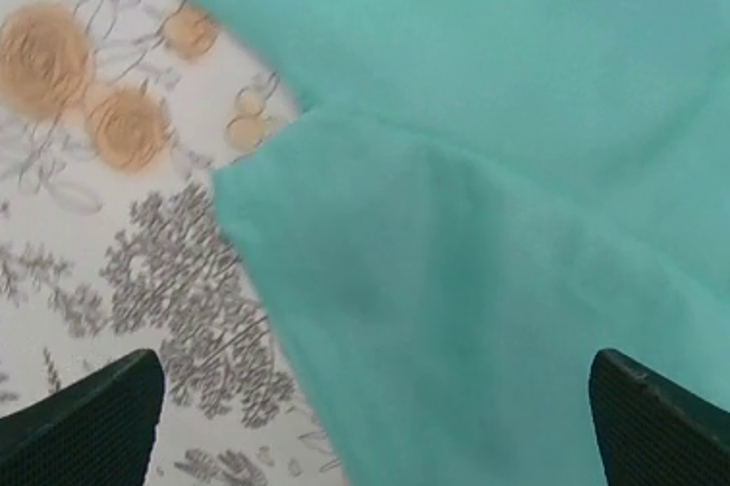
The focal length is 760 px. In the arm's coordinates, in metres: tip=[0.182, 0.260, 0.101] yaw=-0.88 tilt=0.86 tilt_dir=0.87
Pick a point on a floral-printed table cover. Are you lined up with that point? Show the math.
Floral-printed table cover: pixel (0, 116)
Spot straight below the gripper: (436, 322)
Error right in the image ≈ -0.155 m
Error up in the image ≈ 0.070 m
Image right, in the arm's axes = (cos(yaw), sin(yaw)) = (cos(-0.88), sin(-0.88)) = (0.637, -0.771)
Image up, in the arm's axes = (-sin(yaw), cos(yaw)) = (0.771, 0.637)
Move = error right × image right + error up × image up = -0.155 × (0.637, -0.771) + 0.070 × (0.771, 0.637) = (-0.045, 0.164) m
New position = tip + move = (0.182, 0.260) + (-0.045, 0.164) = (0.137, 0.424) m
Distance to move = √((-0.045)² + 0.164²) = 0.170 m
Lined up (within 0.02 m)? 0.170 ≥ 0.02, so no
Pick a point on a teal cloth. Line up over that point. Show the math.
Teal cloth: pixel (640, 70)
Spot straight below the gripper: (436, 322)
Error right in the image ≈ 0.060 m
Error up in the image ≈ 0.076 m
Image right, in the arm's axes = (cos(yaw), sin(yaw)) = (cos(-0.88), sin(-0.88)) = (0.637, -0.771)
Image up, in the arm's axes = (-sin(yaw), cos(yaw)) = (0.771, 0.637)
Move = error right × image right + error up × image up = 0.060 × (0.637, -0.771) + 0.076 × (0.771, 0.637) = (0.097, 0.002) m
New position = tip + move = (0.182, 0.260) + (0.097, 0.002) = (0.279, 0.262) m
Distance to move = √(0.097² + 0.002²) = 0.097 m
Already lined up (within 0.02 m)? 0.097 ≥ 0.02, so no
